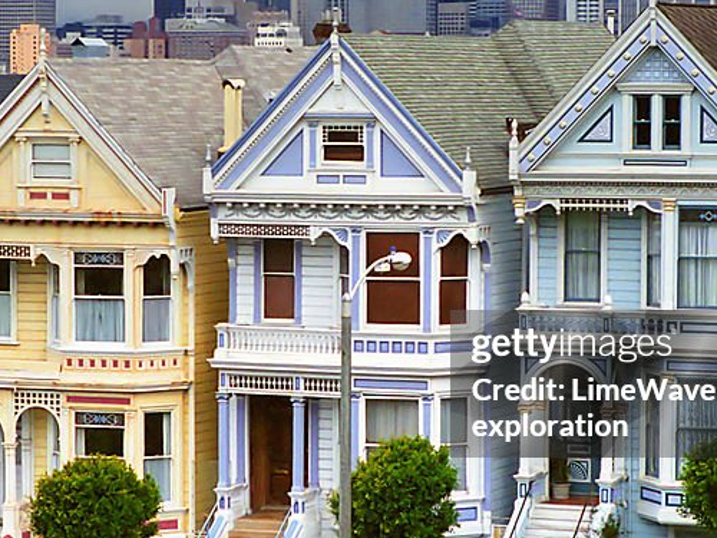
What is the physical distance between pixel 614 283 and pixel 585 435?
8.64ft

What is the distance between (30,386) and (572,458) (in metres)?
9.49

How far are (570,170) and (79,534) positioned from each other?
10.0 metres

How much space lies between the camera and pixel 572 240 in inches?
1763

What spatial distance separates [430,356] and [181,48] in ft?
51.2

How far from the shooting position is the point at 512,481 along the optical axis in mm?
46124

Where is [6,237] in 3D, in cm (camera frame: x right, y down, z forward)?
(-614, -55, 4730)

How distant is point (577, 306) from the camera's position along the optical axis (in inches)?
1749

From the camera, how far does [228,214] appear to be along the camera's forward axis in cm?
4602

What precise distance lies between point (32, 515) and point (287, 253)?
20.3 feet

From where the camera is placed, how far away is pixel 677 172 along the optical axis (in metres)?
43.5

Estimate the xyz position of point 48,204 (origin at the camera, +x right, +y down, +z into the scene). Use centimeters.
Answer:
(-537, -112, 4696)

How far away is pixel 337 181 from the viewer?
45.5 meters

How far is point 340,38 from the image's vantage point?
45726 mm

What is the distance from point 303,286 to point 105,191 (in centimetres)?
379

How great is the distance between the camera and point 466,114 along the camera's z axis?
46725 mm

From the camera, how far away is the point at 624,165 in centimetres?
4388

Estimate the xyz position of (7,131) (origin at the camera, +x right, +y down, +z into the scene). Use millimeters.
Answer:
(-6107, -2397, 47234)
